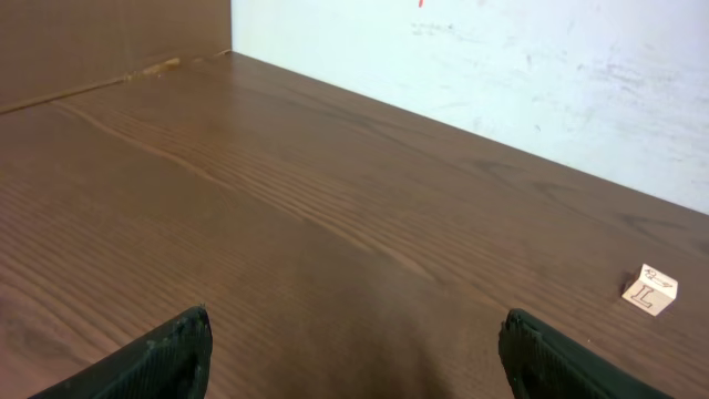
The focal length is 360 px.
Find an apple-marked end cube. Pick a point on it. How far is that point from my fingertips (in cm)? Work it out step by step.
Where the fingertips would meet: pixel (353, 327), depth: about 9.5 cm
Apple-marked end cube: pixel (650, 292), depth: about 32.6 cm
Forward = object depth - fingertip depth = 32.6 - 9.5 = 23.1 cm
Right of the fingertips: about 27.0 cm
Down from the fingertips: about 5.0 cm
Straight-line distance = sqrt(forward^2 + right^2 + down^2) = sqrt(23.1^2 + 27.0^2 + 5.0^2) = 35.9 cm
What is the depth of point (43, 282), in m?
0.257
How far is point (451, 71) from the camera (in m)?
0.558
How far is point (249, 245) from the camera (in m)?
0.318
